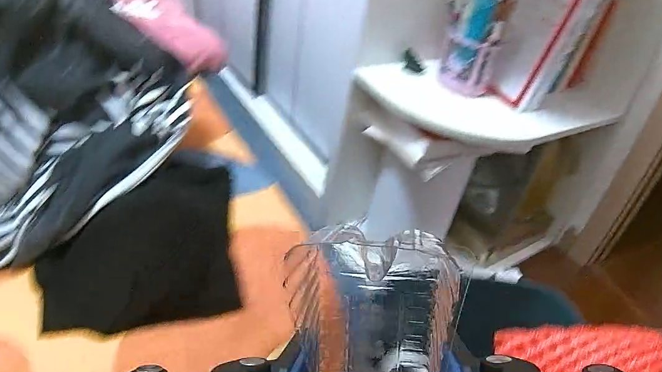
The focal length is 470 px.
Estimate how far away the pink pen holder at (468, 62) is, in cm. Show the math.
True size ≈ 9.0 cm
Edges: (441, 57), (492, 69)
Size in the image = √((492 − 441)² + (69 − 57)²) = 52 px
Distance from the camera = focal length × true size ÷ size in the image = 470 × 9.0 ÷ 52 = 81.3 cm
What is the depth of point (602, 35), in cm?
88.4
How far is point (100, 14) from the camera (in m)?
0.445
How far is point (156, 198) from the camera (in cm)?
45.9
